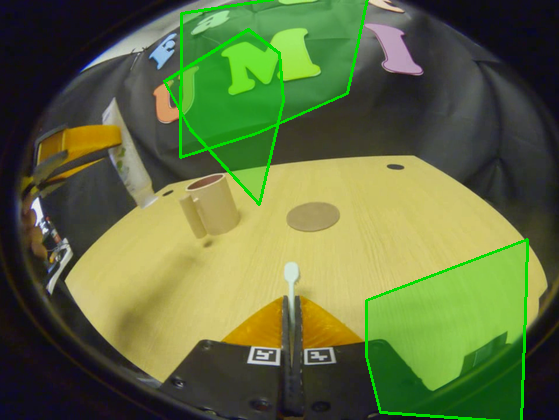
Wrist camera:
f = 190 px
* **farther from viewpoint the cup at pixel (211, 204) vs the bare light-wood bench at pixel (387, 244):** The cup.
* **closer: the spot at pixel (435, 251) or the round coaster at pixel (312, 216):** The spot at pixel (435, 251).
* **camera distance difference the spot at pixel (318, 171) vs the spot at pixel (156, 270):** 268 millimeters.
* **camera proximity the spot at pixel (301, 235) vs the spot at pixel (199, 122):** The spot at pixel (301, 235).
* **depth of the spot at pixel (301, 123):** 578 millimeters.
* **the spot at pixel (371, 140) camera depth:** 547 millimeters.
